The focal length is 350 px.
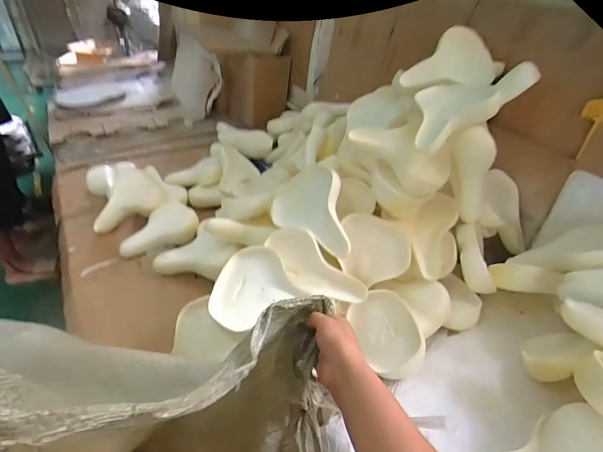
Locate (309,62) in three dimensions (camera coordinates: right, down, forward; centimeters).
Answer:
(3.7, -78.8, 169.7)

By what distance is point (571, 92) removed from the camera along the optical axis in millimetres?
820

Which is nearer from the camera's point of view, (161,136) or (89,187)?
(89,187)

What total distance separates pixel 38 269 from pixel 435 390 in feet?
6.746

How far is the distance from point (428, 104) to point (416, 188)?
0.197m

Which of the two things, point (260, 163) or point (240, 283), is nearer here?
point (240, 283)

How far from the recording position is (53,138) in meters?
1.607

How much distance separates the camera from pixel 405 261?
0.827 meters

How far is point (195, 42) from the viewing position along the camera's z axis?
7.106ft

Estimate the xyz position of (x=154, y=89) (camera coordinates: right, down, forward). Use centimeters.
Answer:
(-87.4, -81.1, 209.3)

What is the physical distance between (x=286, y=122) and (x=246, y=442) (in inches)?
50.90

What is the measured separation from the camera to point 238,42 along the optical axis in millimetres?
2121

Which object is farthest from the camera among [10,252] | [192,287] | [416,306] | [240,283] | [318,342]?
[10,252]

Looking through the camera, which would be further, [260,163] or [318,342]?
[260,163]

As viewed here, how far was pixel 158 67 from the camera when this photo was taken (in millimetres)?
2367

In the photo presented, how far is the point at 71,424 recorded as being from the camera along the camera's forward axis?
0.186 m

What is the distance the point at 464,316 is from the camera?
0.878 metres

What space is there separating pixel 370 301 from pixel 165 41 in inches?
93.17

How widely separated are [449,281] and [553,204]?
0.317 meters

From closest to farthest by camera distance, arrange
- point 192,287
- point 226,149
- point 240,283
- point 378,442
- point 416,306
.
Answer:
point 378,442
point 240,283
point 416,306
point 192,287
point 226,149

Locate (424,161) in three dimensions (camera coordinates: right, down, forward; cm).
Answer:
(28.5, -15.0, 81.4)

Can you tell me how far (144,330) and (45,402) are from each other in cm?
43.3

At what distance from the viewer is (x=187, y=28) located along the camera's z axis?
2.223 meters
